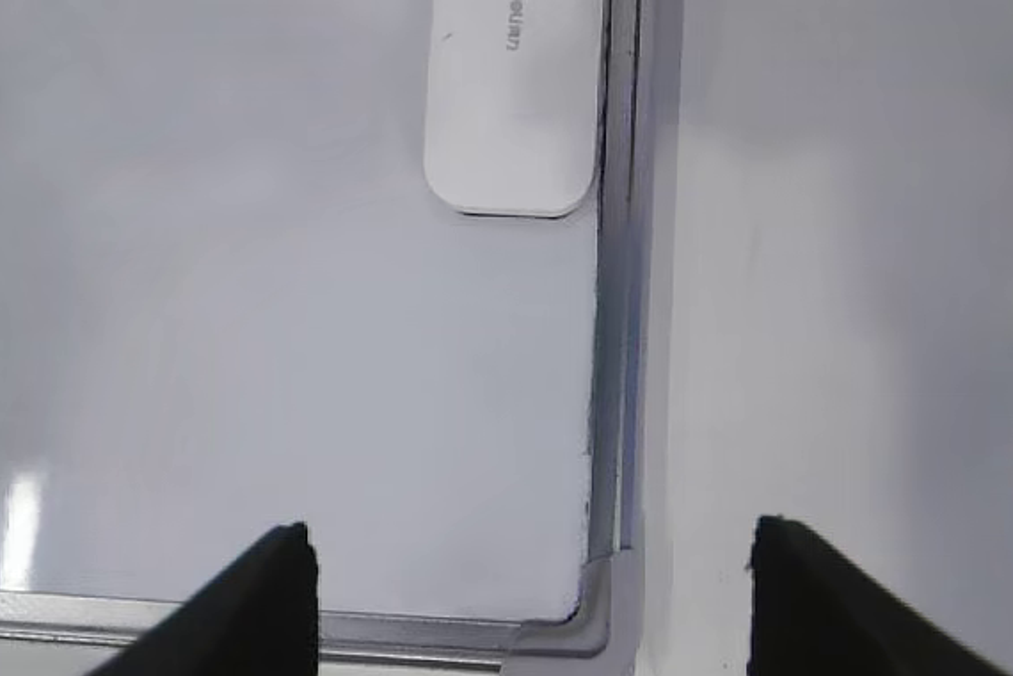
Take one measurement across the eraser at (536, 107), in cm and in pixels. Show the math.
Real size ≈ 6.3 cm
Endpoints: (426, 103), (598, 110)
Apparent size = √((598 - 426)² + (110 - 103)²) = 172 px
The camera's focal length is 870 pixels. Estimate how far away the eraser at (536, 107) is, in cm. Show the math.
Depth = focal length × real size / apparent size = 870 × 6.3 / 172 = 31.9 cm
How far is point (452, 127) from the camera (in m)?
0.32
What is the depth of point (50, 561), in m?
0.33
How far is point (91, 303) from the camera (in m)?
0.34
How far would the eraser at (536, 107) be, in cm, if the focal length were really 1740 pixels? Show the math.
Depth = focal length × real size / apparent size = 1740 × 6.3 / 172 = 63.7 cm
